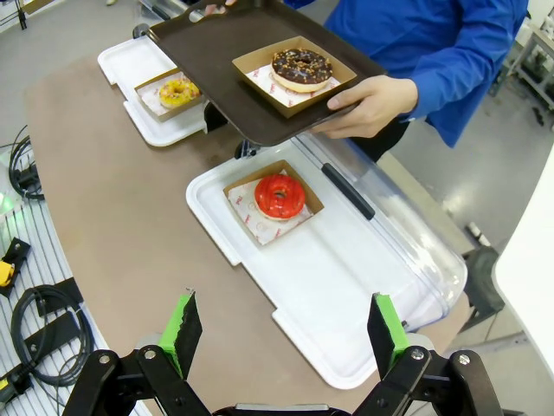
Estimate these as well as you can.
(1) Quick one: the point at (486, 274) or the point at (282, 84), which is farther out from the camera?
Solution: The point at (486, 274).
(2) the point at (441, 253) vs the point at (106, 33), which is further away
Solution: The point at (106, 33).
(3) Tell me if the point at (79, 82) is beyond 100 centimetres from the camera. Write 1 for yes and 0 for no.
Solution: 0
